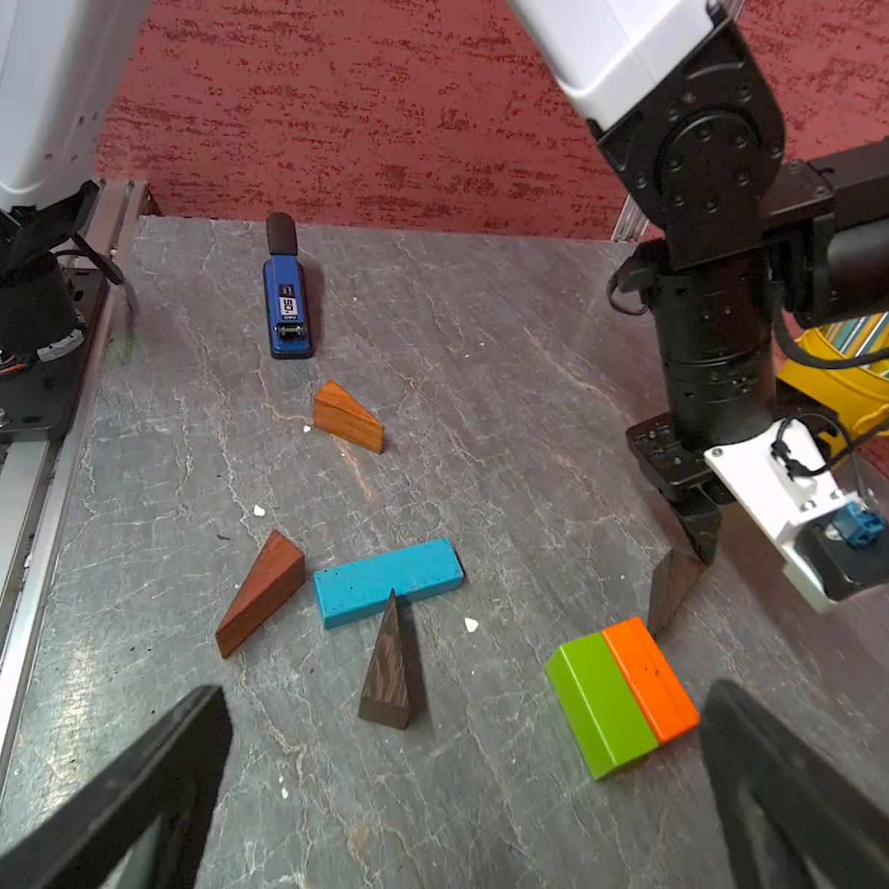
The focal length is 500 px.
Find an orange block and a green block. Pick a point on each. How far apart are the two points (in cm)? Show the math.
Orange block: at (670, 711), depth ≈ 27.3 cm
Green block: at (616, 738), depth ≈ 25.9 cm
Offset in the image plane ≈ 3.4 cm
Depth offset = 27.3 - 25.9 = 1.4 cm
Total distance = sqrt(offset in the image plane^2 + depth offset^2) = sqrt(3.4^2 + 1.4^2) = 3.7 cm
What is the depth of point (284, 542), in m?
0.29
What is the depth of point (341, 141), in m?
0.65
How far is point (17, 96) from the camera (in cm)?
24.7
